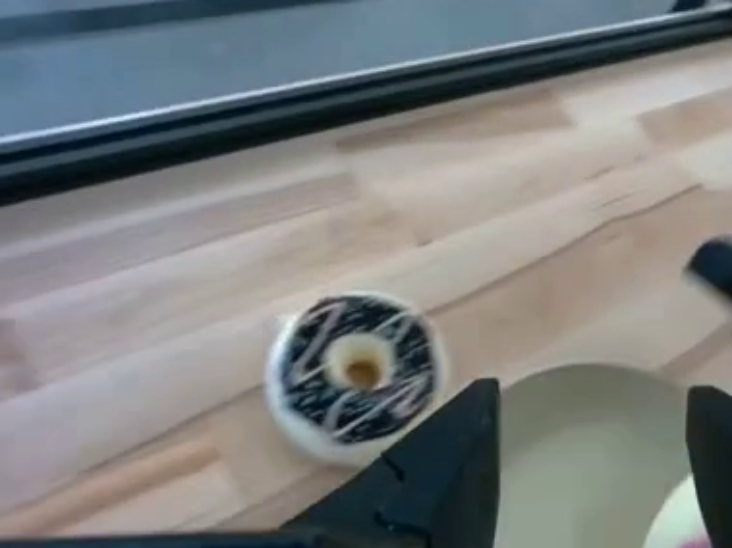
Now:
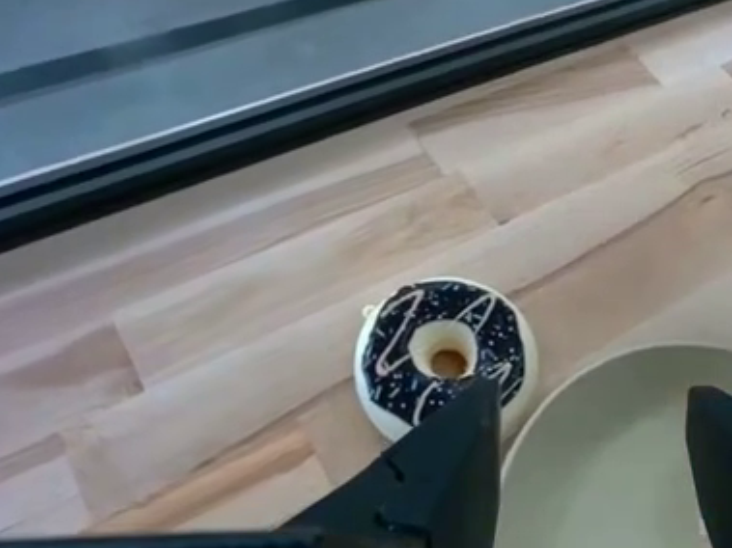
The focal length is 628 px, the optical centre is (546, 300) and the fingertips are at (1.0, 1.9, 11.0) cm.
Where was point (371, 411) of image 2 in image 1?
[282, 418]
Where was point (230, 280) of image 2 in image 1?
[139, 282]
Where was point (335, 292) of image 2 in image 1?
[249, 300]
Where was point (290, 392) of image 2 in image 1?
[197, 396]
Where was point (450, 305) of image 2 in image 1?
[369, 319]
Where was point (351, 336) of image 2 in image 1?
[264, 344]
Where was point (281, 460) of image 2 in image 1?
[182, 464]
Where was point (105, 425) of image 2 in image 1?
out of view
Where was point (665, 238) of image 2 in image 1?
[575, 269]
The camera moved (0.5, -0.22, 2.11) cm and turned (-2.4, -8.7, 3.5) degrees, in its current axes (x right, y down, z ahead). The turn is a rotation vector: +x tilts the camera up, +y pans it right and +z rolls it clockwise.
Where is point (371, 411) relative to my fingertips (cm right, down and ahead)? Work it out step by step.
Same point in image 1: (282, 418)
Lens distortion: small, but there's too little parallax to triangulate reliably
Depth by eye ≈ 26.5 cm
Right of the camera = (x - centre x) * depth / focal length = (371 - 546) * 26.5 / 628 = -7.4 cm
Down from the camera = (y - centre y) * depth / focal length = (411 - 300) * 26.5 / 628 = 4.7 cm
From the fingertips = (right, down, depth) - fingertips = (-7.4, 4.7, 26.5) - (1.0, 1.9, 11.0) = (-8.4, 2.8, 15.5) cm
Would the fingertips close on that exact spot? no
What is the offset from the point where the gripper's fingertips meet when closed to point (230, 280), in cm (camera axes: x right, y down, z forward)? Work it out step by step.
Same point in image 1: (139, 282)
Lens distortion: small, but there's too little parallax to triangulate reliably
Depth by eye ≈ 30.2 cm
Right of the camera = (x - centre x) * depth / focal length = (230 - 546) * 30.2 / 628 = -15.2 cm
Down from the camera = (y - centre y) * depth / focal length = (280 - 300) * 30.2 / 628 = -1.0 cm
From the fingertips = (right, down, depth) - fingertips = (-15.2, -1.0, 30.2) - (1.0, 1.9, 11.0) = (-16.2, -2.9, 19.2) cm
Would the fingertips close on that exact spot? no
